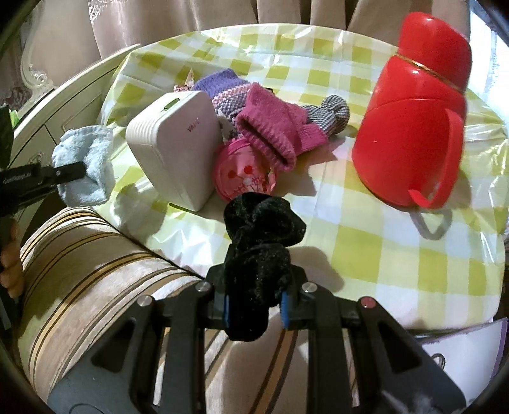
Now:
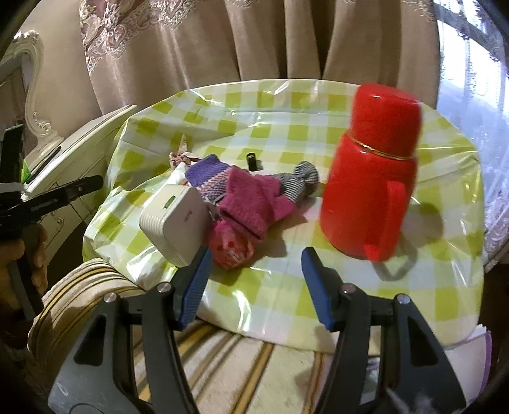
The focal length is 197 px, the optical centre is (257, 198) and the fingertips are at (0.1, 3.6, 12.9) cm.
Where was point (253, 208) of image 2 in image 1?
[280, 127]
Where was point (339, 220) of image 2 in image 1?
[381, 155]
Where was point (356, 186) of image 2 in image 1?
[410, 110]
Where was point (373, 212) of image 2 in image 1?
[426, 145]
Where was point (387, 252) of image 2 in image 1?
[443, 197]
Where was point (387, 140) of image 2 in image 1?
[445, 64]
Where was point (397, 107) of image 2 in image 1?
[452, 36]
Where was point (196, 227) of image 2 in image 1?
[202, 145]
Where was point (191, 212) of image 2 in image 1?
[198, 122]
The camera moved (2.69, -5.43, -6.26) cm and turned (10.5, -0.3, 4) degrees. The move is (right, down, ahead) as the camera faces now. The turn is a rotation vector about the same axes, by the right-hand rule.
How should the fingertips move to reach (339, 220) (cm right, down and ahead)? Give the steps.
Same point in image 1: (381, 155)
Lens distortion: too large to triangulate
Depth by eye ≈ 24.6 cm
Right of the camera ≈ 11.0 cm
Down from the camera ≈ 2.9 cm
From the fingertips = (right, down, depth) - fingertips = (11.0, 2.9, 24.6) - (0.1, 3.6, 12.9) = (10.9, -0.7, 11.7) cm
Between the fingers? no
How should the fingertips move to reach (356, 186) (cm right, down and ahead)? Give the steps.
Same point in image 1: (410, 110)
Lens distortion: too large to triangulate
Depth by eye ≈ 20.4 cm
Right of the camera ≈ 11.4 cm
Down from the camera ≈ -1.4 cm
From the fingertips = (right, down, depth) - fingertips = (11.4, -1.4, 20.4) - (0.1, 3.6, 12.9) = (11.3, -5.0, 7.5) cm
Between the fingers? no
